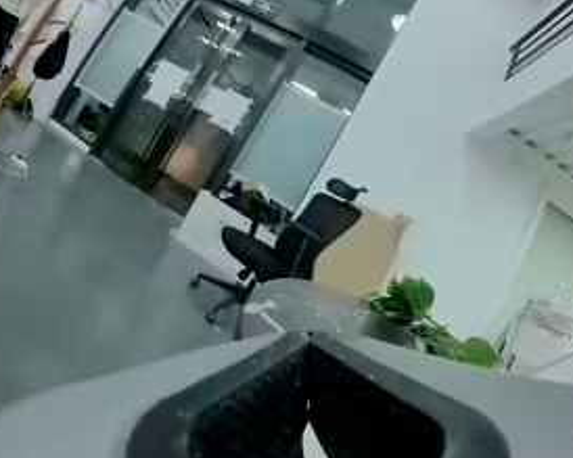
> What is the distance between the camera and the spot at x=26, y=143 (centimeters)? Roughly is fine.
roughly 240 cm
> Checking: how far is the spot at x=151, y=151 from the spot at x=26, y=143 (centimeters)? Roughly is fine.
roughly 140 cm
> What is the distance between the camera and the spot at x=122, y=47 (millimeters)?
roughly 3475 mm
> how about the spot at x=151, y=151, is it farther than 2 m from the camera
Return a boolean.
true
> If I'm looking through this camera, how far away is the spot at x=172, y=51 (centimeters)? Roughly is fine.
roughly 342 cm
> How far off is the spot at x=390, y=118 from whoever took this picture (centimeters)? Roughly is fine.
roughly 296 cm
